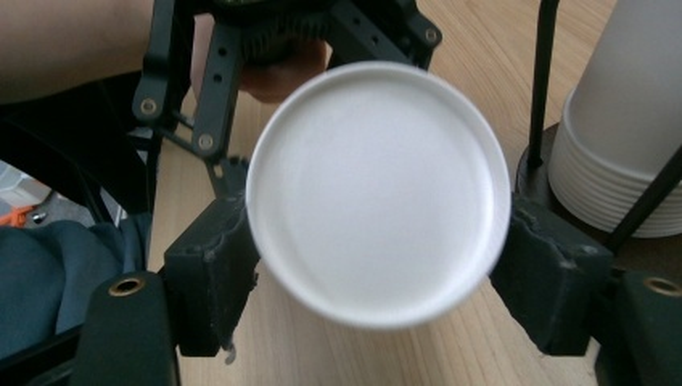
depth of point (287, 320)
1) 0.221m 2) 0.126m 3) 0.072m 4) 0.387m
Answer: 1
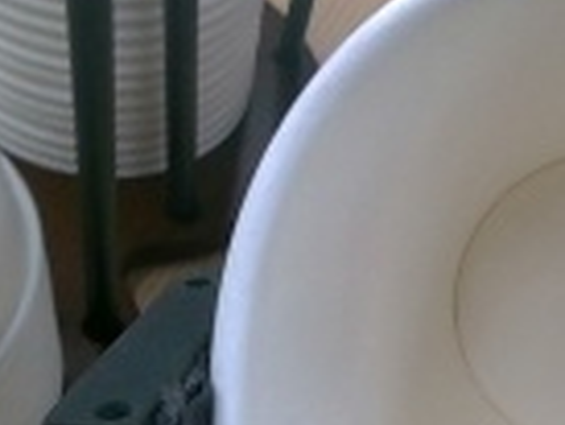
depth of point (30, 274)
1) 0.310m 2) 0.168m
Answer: 2
